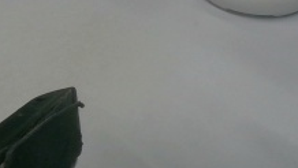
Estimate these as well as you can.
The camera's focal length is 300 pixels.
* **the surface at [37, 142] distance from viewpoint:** 7.0 centimetres
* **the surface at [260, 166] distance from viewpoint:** 14.9 centimetres
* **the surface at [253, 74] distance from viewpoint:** 19.6 centimetres
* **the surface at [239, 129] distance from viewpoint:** 16.6 centimetres
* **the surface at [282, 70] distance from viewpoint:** 19.7 centimetres
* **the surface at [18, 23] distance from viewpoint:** 24.8 centimetres
